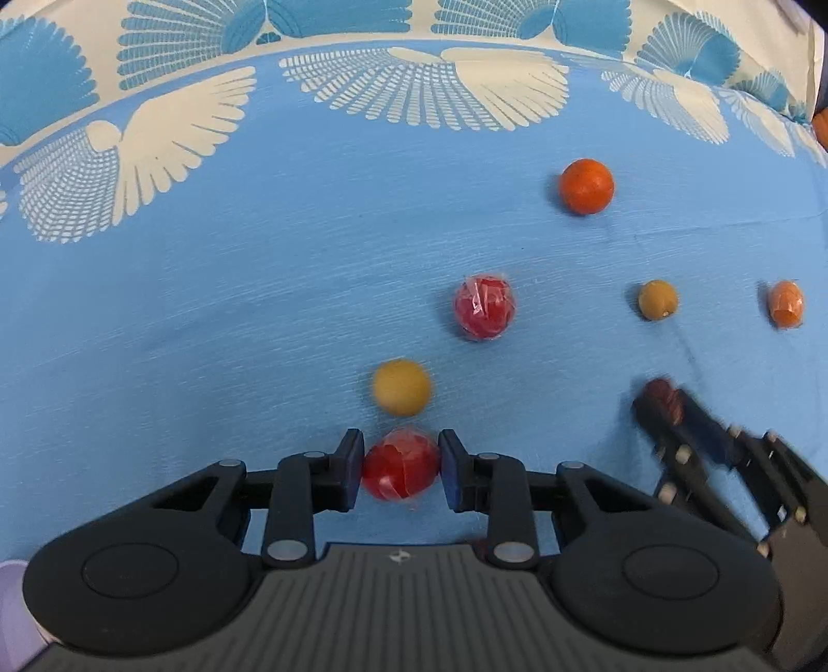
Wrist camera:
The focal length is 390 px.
From the image, the width of the yellow round fruit located at (402,386) is estimated at 0.026 meters.
Side to side, the width of the red wrapped fruit located at (401,468) is about 0.031 meters.
Judging by eye, the red wrapped fruit located at (401,468) is 0.133 meters from the camera.
